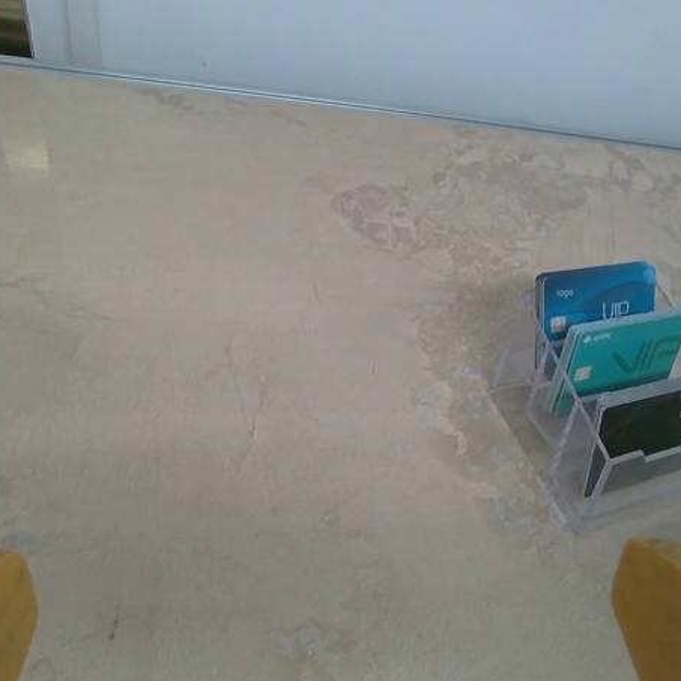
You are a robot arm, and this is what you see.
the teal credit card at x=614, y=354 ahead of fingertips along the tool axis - 22.2 centimetres.
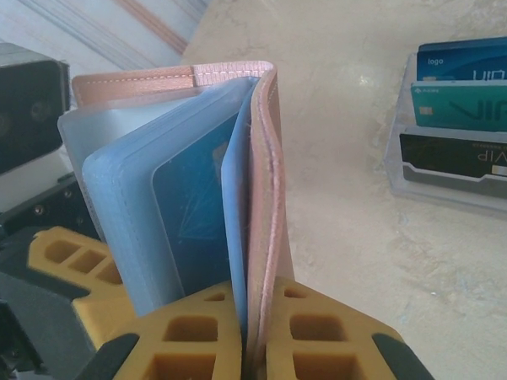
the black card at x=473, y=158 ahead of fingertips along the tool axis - 17.1 centimetres.
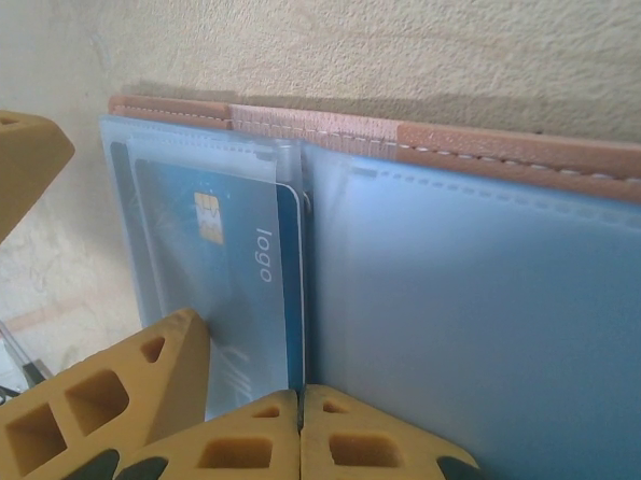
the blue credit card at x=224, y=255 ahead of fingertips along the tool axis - 1.3 centimetres.
